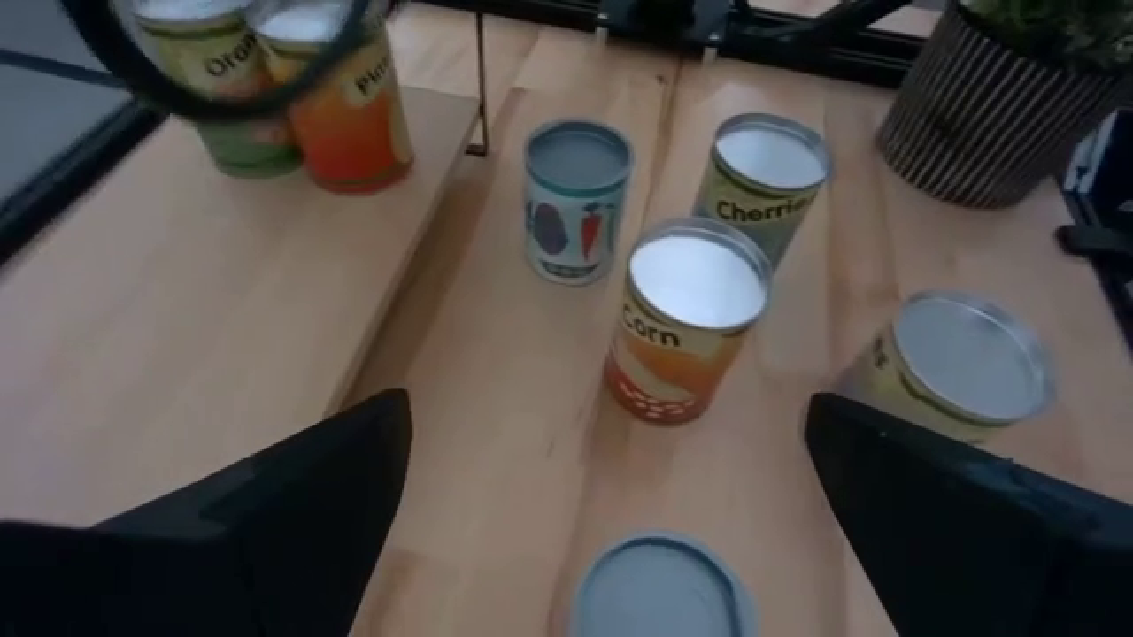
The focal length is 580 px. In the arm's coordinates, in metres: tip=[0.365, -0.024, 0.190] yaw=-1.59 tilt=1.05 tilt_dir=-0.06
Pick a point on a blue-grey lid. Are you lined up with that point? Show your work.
Blue-grey lid: at (659, 590)
Where the gripper would land if lowered straight down: (573, 594)
Offset right in the image ≈ 0.032 m
Offset up in the image ≈ 0.004 m
Image right, in the arm's axes = (cos(yaw), sin(yaw)) = (cos(-1.59), sin(-1.59)) = (-0.019, -1.000)
Image up, in the arm's axes = (-sin(yaw), cos(yaw)) = (1.000, -0.019)
Move = offset right × image right + offset up × image up = 0.032 × (-0.019, -1.000) + 0.004 × (1.000, -0.019) = (0.003, -0.032) m
Goal = tip + move = (0.365, -0.024) + (0.003, -0.032) = (0.368, -0.056) m
Length of the move = √(0.003² + (-0.032)²) = 0.032 m
Lined up (within 0.02 m)? 0.032 ≥ 0.02, so no
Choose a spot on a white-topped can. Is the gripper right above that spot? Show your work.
White-topped can: at (949, 370)
Where the gripper would land if lowered straight down: (573, 594)
Offset right in the image ≈ 0.163 m
Offset up in the image ≈ 0.089 m
Image right, in the arm's axes = (cos(yaw), sin(yaw)) = (cos(-1.59), sin(-1.59)) = (-0.019, -1.000)
Image up, in the arm's axes = (-sin(yaw), cos(yaw)) = (1.000, -0.019)
Move = offset right × image right + offset up × image up = 0.163 × (-0.019, -1.000) + 0.089 × (1.000, -0.019) = (0.086, -0.165) m
Goal = tip + move = (0.365, -0.024) + (0.086, -0.165) = (0.451, -0.189) m
Length of the move = √(0.086² + (-0.165)²) = 0.186 m
Lined up (within 0.02 m)? 0.186 ≥ 0.02, so no
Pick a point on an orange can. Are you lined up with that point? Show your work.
Orange can: at (347, 117)
Where the gripper would land if lowered straight down: (573, 594)
Offset right in the image ≈ -0.127 m
Offset up in the image ≈ 0.233 m
Image right, in the arm's axes = (cos(yaw), sin(yaw)) = (cos(-1.59), sin(-1.59)) = (-0.019, -1.000)
Image up, in the arm's axes = (-sin(yaw), cos(yaw)) = (1.000, -0.019)
Move = offset right × image right + offset up × image up = -0.127 × (-0.019, -1.000) + 0.233 × (1.000, -0.019) = (0.235, 0.123) m
Goal = tip + move = (0.365, -0.024) + (0.235, 0.123) = (0.600, 0.099) m
Length of the move = √(0.235² + 0.123²) = 0.265 m
Lined up (within 0.02 m)? 0.265 ≥ 0.02, so no
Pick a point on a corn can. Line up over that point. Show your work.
Corn can: at (698, 276)
Where the gripper would land if lowered straight down: (573, 594)
Offset right in the image ≈ 0.057 m
Offset up in the image ≈ 0.135 m
Image right, in the arm's axes = (cos(yaw), sin(yaw)) = (cos(-1.59), sin(-1.59)) = (-0.019, -1.000)
Image up, in the arm's axes = (-sin(yaw), cos(yaw)) = (1.000, -0.019)
Move = offset right × image right + offset up × image up = 0.057 × (-0.019, -1.000) + 0.135 × (1.000, -0.019) = (0.134, -0.060) m
Goal = tip + move = (0.365, -0.024) + (0.134, -0.060) = (0.499, -0.084) m
Length of the move = √(0.134² + (-0.060)²) = 0.147 m
Already lined up (within 0.02 m)? 0.147 ≥ 0.02, so no
